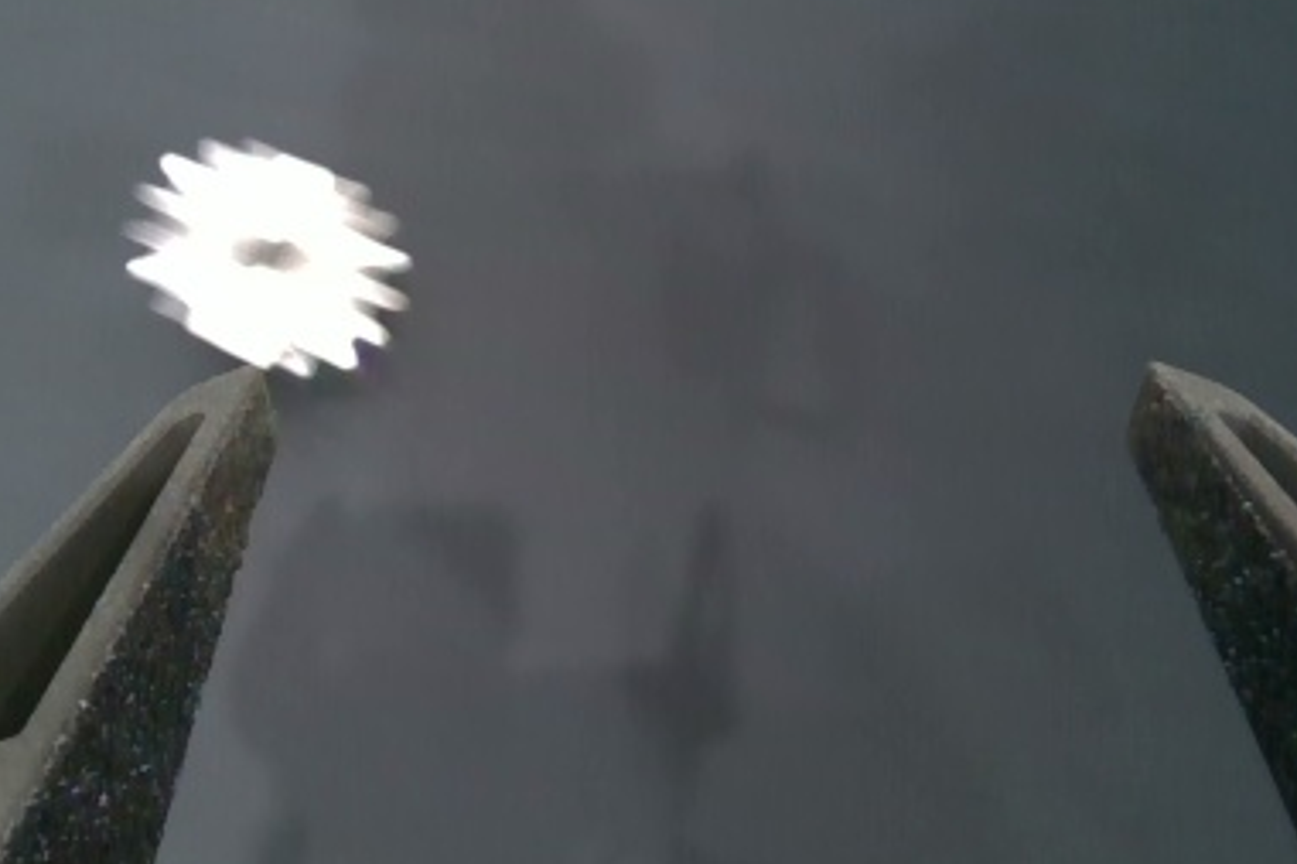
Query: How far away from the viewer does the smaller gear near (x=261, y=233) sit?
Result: It's 27.5 centimetres away.
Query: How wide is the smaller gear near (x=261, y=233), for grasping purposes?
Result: Roughly 6.8 centimetres.
